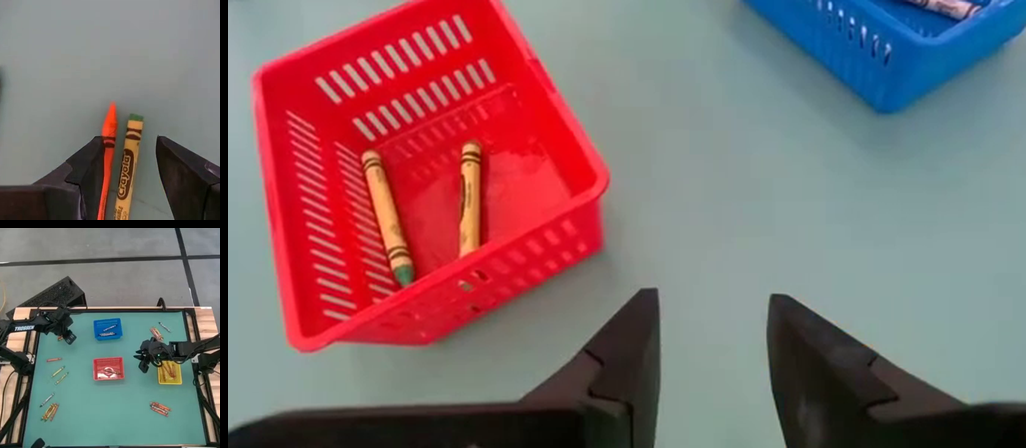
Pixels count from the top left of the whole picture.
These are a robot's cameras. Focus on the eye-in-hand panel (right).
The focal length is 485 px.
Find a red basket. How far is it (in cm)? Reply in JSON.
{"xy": [293, 99], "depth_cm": 22.2}
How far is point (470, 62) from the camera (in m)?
0.254
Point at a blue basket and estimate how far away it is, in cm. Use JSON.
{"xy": [866, 31], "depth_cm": 20.8}
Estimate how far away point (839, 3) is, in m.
0.210
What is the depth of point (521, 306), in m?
0.209
